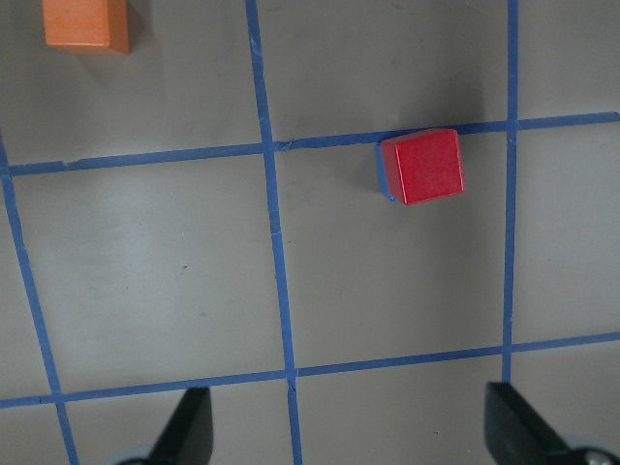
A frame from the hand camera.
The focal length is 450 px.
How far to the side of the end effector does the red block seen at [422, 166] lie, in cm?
About 7.2 cm right, I think.

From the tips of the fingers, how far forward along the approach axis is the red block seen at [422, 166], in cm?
Estimated 19.5 cm.

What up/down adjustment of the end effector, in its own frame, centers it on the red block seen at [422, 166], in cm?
Move the gripper 8.7 cm up.

